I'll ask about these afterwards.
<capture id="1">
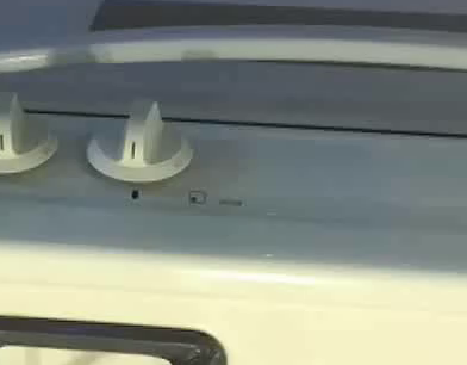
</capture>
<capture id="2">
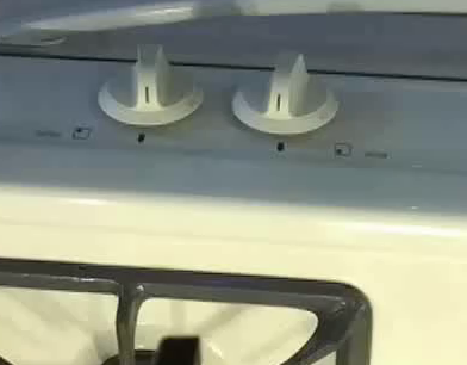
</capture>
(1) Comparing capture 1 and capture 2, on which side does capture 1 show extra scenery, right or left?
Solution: Right.
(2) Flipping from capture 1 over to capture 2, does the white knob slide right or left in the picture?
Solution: Right.
